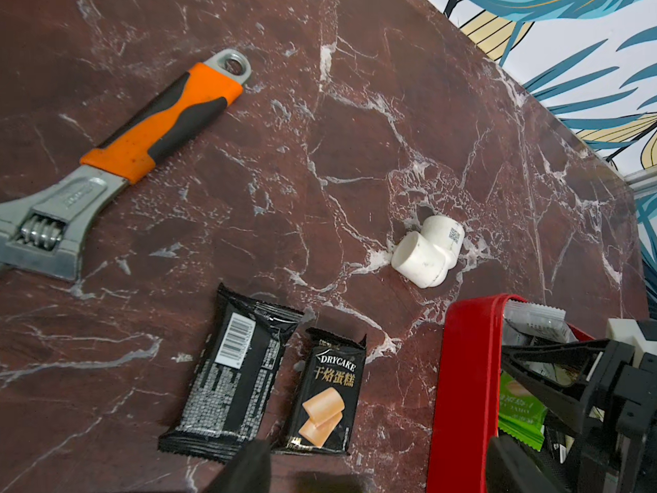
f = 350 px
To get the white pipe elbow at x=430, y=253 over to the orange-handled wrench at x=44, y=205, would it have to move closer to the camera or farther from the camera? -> closer
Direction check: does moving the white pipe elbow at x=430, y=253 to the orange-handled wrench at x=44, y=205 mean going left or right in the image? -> left
